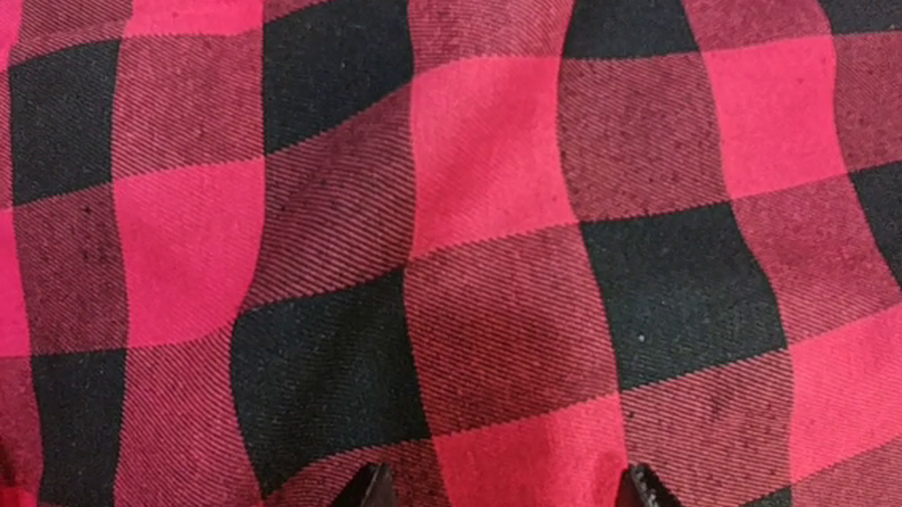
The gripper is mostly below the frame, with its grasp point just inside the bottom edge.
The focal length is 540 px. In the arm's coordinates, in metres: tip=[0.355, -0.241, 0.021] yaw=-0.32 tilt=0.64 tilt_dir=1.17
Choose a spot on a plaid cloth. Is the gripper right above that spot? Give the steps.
Plaid cloth: at (502, 169)
Spot straight below the gripper: (502, 474)
Error right in the image ≈ 0.000 m
Error up in the image ≈ 0.066 m
Image right, in the arm's axes = (cos(yaw), sin(yaw)) = (cos(-0.32), sin(-0.32)) = (0.949, -0.315)
Image up, in the arm's axes = (-sin(yaw), cos(yaw)) = (0.315, 0.949)
Move = error right * image right + error up * image up = 0.000 * (0.949, -0.315) + 0.066 * (0.315, 0.949) = (0.021, 0.063) m
New position = tip + move = (0.355, -0.241) + (0.021, 0.063) = (0.376, -0.178) m
Distance to move = sqrt(0.021^2 + 0.063^2) = 0.066 m
Lined up (within 0.02 m)? 0.066 >= 0.02, so no
